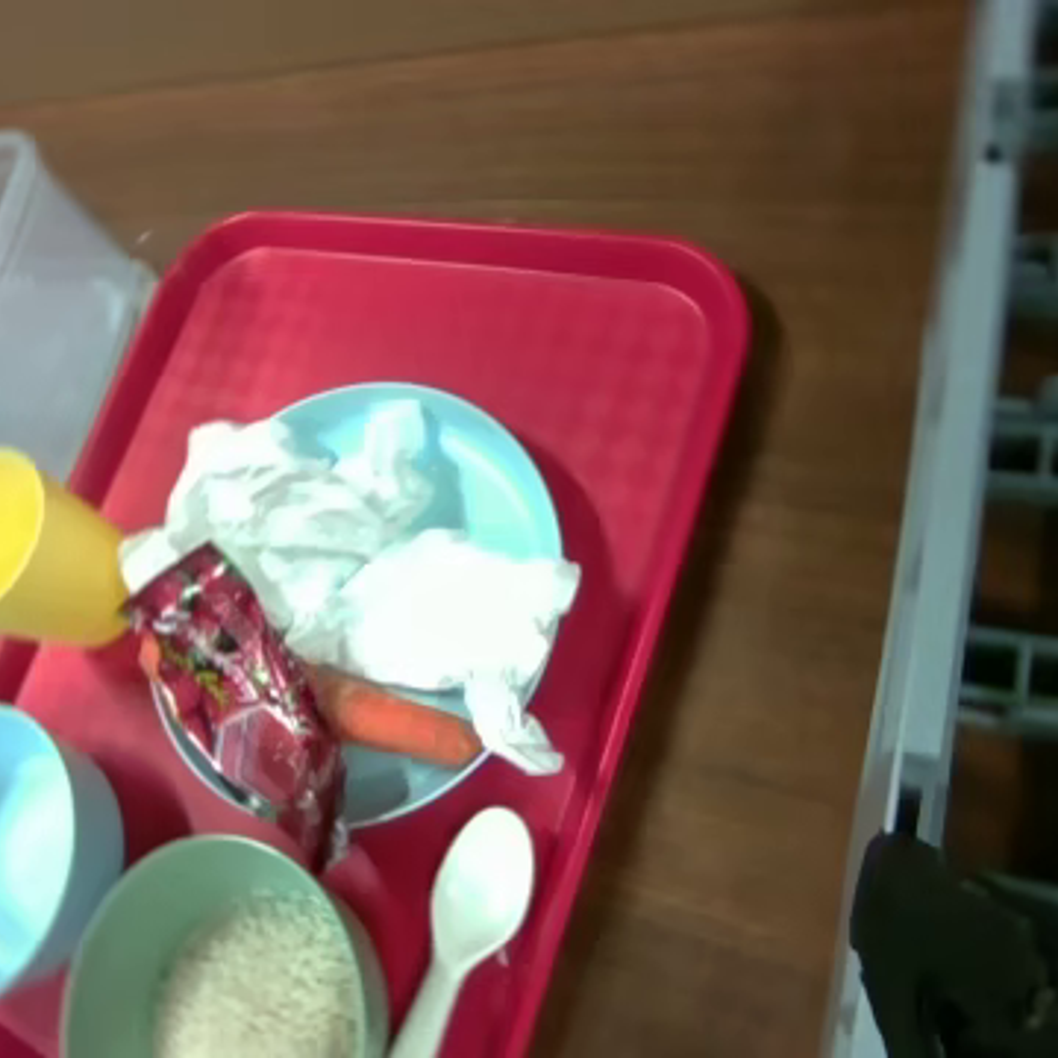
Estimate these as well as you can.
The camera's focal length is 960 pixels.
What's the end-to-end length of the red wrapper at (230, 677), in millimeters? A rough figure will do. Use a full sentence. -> At its longest, the red wrapper at (230, 677) measures roughly 116 millimetres.
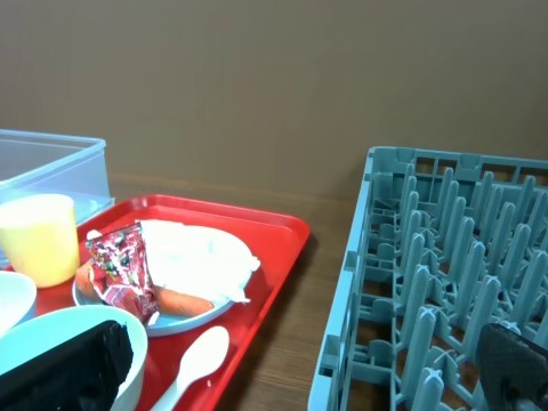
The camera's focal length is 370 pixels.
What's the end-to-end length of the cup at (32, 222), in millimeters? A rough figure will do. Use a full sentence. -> At its longest, the cup at (32, 222) measures roughly 102 millimetres.
